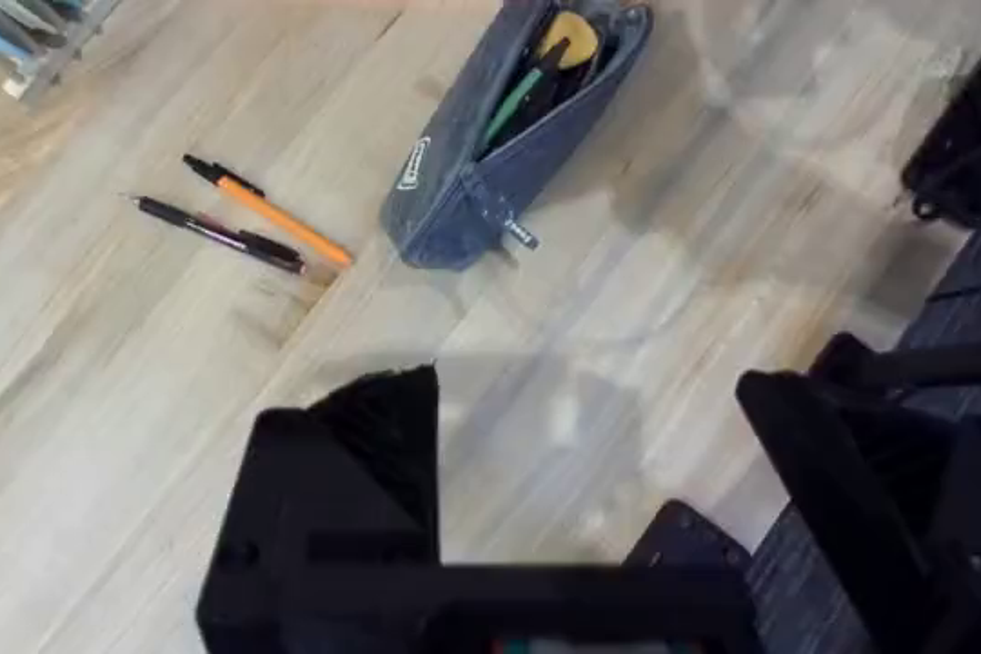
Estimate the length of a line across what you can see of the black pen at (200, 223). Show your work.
Physical size ≈ 14.0 cm
Edge pixels: (130, 196), (304, 265)
Size in pixels = √((304 - 130)² + (265 - 196)²) = 187 px
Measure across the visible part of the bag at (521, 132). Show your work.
Physical size ≈ 9.1 cm
Edge pixels: (447, 92), (567, 157)
Size in pixels = √((567 - 447)² + (157 - 92)²) = 136 px
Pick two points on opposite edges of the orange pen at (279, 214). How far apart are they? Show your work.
Physical size ≈ 14.6 cm
Edge pixels: (184, 154), (352, 260)
Size in pixels = √((352 - 184)² + (260 - 154)²) = 199 px
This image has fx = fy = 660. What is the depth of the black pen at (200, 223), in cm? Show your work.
Distance = focal length · physical size / size in pixels = 660 · 14.0 / 187 = 49.4 cm
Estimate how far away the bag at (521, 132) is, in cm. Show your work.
Distance = focal length · physical size / size in pixels = 660 · 9.1 / 136 = 44.2 cm
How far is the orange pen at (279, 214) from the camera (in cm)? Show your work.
Distance = focal length · physical size / size in pixels = 660 · 14.6 / 199 = 48.4 cm
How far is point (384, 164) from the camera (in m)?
0.495
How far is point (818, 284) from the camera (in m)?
0.493
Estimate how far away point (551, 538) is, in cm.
46.9
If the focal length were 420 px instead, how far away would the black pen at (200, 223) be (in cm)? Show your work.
Distance = focal length · physical size / size in pixels = 420 · 14.0 / 187 = 31.4 cm
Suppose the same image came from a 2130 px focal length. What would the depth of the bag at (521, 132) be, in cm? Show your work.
Distance = focal length · physical size / size in pixels = 2130 · 9.1 / 136 = 142.5 cm
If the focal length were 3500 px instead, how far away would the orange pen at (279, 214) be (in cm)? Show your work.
Distance = focal length · physical size / size in pixels = 3500 · 14.6 / 199 = 256.8 cm
